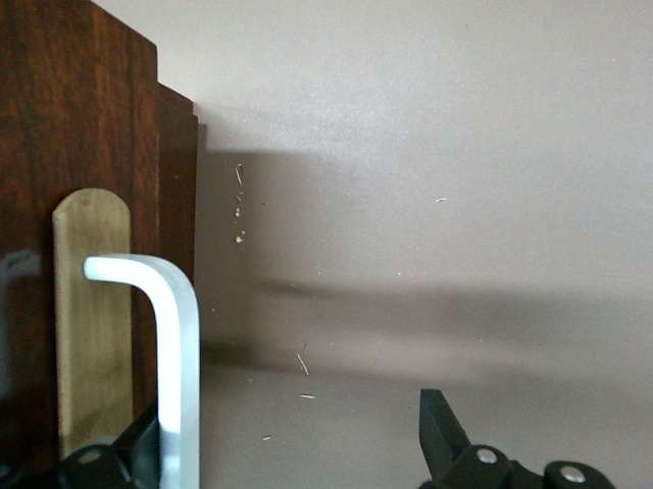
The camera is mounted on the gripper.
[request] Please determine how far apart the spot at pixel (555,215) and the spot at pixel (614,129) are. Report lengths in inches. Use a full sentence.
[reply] The segment joining the spot at pixel (555,215) and the spot at pixel (614,129) has a length of 2.4 inches.
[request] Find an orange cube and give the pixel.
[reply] I can't spot any orange cube.
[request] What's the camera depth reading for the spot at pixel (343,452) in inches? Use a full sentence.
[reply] In camera coordinates, the spot at pixel (343,452) has a depth of 11.3 inches.
